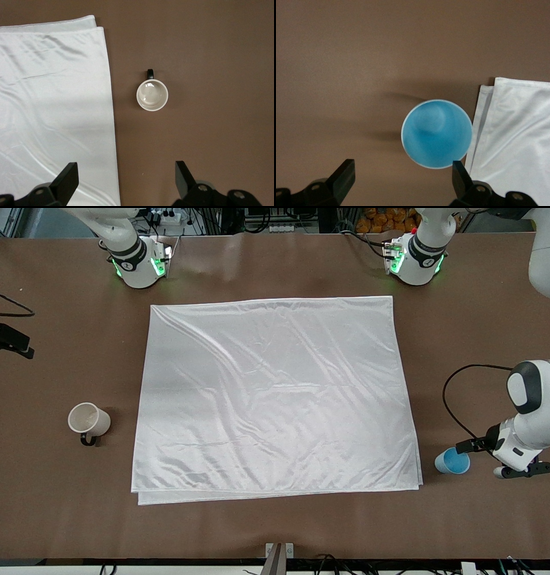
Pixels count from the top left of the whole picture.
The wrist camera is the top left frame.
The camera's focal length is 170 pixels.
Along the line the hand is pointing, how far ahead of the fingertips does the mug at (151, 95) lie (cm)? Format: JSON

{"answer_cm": 41.4}

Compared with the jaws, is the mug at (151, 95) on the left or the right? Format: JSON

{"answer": "right"}

